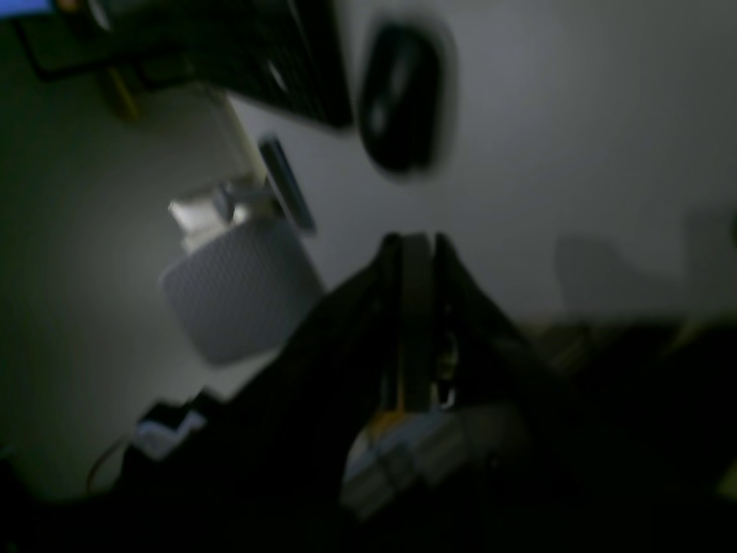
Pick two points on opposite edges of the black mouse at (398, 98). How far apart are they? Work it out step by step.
Actual span ~ 5.6 cm
Edges: (361, 93), (438, 104)
Span in pixels = sqrt((438 - 361)**2 + (104 - 93)**2) = 78 px
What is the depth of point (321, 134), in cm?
44.9
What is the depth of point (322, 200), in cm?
53.8
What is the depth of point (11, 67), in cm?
285.2
